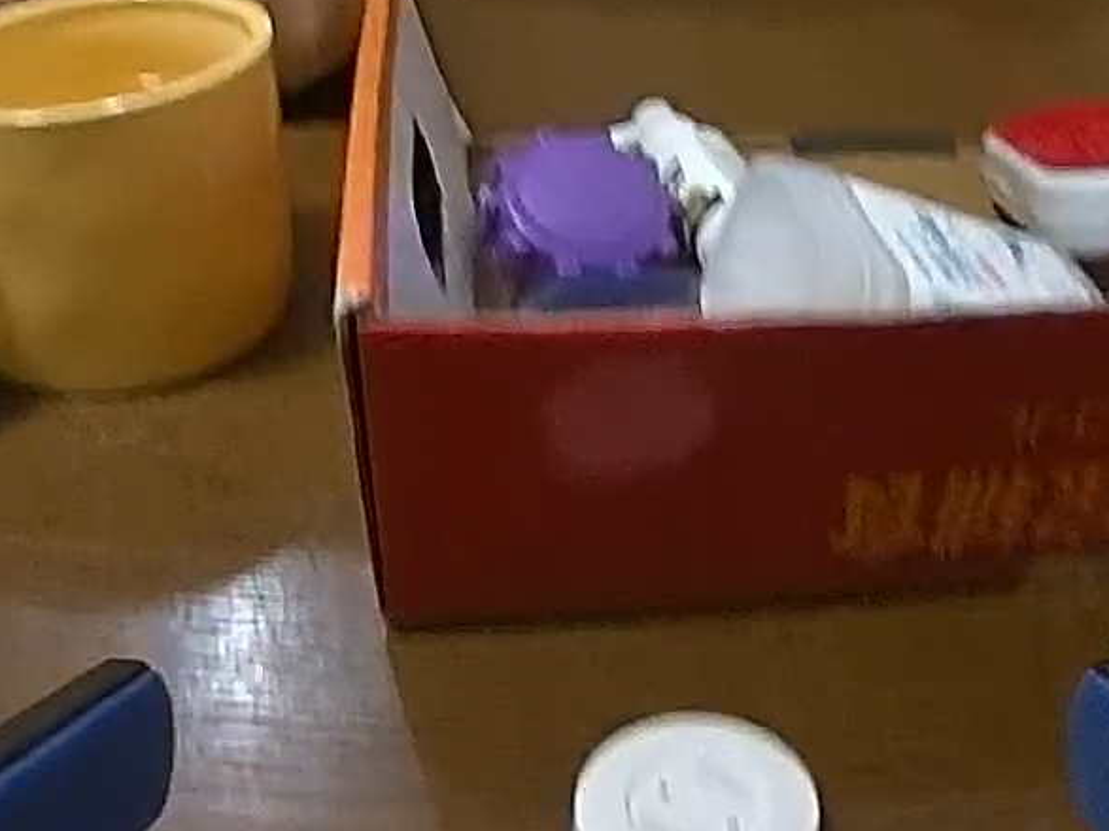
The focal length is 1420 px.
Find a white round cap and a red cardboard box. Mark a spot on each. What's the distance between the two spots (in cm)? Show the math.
White round cap: at (699, 824), depth ≈ 22.2 cm
Red cardboard box: at (1009, 474), depth ≈ 26.7 cm
Gap in the image plane ≈ 8.2 cm
Depth gap = 26.7 - 22.2 = 4.5 cm
Total distance = √(gap in the image plane² + depth gap²) = √(8.2² + 4.5²) = 9.4 cm
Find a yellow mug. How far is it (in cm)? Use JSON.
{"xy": [84, 191], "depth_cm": 31.1}
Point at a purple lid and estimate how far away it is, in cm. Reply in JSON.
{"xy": [577, 197], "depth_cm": 37.5}
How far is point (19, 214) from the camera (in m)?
0.311
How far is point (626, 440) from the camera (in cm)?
25.2
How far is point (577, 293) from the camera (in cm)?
36.1
